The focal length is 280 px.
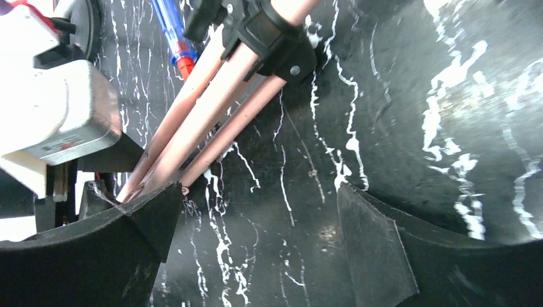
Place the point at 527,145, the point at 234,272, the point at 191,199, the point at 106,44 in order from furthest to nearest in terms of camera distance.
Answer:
the point at 106,44, the point at 191,199, the point at 234,272, the point at 527,145

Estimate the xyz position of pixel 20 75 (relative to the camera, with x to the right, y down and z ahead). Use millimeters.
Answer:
(-121, -39, 132)

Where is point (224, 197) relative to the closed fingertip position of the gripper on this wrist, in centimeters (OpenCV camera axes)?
(-3.2, 1.7, 8.4)

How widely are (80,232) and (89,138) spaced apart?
0.082 m

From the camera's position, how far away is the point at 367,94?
0.486 ft

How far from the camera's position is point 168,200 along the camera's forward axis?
13.1 cm

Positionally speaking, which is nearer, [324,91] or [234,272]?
[324,91]

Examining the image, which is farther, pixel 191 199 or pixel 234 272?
pixel 191 199

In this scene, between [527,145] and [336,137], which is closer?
[527,145]

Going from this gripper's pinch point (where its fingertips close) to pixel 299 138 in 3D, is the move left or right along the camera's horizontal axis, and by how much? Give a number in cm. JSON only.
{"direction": "right", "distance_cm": 2.6}

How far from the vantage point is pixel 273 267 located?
0.198 m

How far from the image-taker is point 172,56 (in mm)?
255

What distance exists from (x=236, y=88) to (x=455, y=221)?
122mm

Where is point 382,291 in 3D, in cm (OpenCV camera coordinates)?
(3.7, 4.5, 9.1)

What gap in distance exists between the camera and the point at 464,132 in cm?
11.9

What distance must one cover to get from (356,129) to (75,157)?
16.1cm

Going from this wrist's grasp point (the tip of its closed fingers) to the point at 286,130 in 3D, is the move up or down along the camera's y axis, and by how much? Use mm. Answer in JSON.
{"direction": "up", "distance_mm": 35}

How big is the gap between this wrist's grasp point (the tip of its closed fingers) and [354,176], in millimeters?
54

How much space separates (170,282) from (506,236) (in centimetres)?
30.1

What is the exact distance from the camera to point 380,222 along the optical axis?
9.2 cm

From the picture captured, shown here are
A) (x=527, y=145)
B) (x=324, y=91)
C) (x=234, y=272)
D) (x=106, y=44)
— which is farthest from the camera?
(x=106, y=44)

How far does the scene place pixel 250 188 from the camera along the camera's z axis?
0.693 ft

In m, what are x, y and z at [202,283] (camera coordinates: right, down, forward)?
(-0.065, 0.119, 0.260)

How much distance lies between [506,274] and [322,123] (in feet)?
0.417

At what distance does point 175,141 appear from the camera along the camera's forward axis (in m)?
0.183

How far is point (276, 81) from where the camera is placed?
0.164m

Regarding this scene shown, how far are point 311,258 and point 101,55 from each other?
45.4cm
